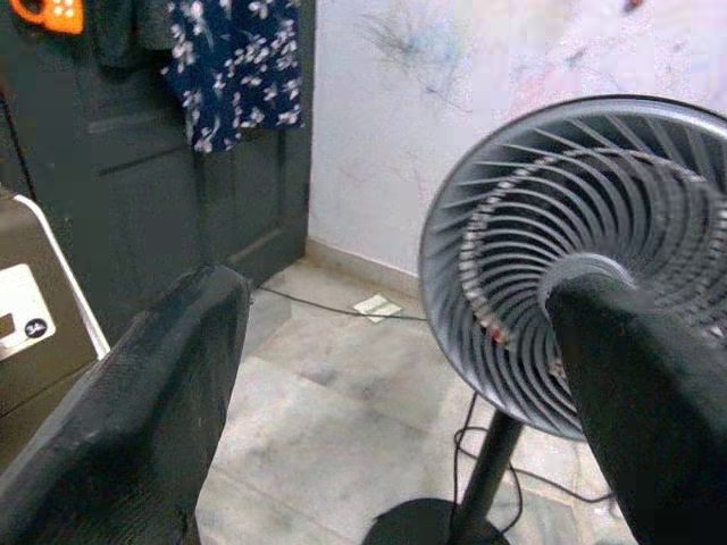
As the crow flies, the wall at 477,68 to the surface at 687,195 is 35.9 in.
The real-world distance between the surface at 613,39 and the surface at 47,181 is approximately 43.1 in.
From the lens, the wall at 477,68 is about 42.8 in away.
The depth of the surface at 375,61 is 46.5 in.
